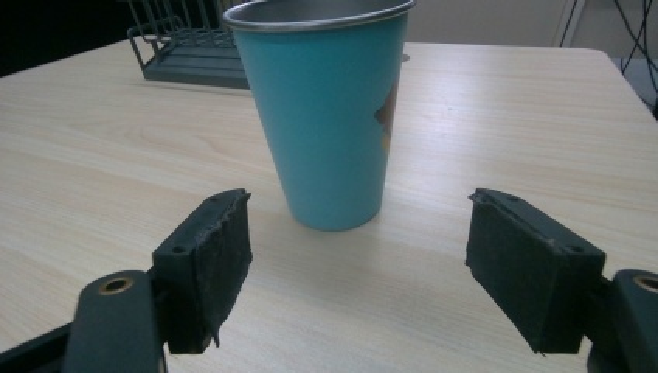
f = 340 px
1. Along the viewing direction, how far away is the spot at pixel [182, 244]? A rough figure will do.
The camera is 7 centimeters from the spot at pixel [182, 244].
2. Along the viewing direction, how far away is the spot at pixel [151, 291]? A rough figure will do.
The camera is 6 centimeters from the spot at pixel [151, 291].
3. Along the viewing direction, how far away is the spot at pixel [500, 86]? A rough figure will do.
The camera is 36 centimeters from the spot at pixel [500, 86].
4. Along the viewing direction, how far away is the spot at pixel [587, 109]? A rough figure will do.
The camera is 30 centimeters from the spot at pixel [587, 109].
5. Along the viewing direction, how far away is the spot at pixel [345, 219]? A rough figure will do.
The camera is 19 centimeters from the spot at pixel [345, 219].
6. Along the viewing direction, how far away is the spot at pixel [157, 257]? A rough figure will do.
The camera is 7 centimeters from the spot at pixel [157, 257].
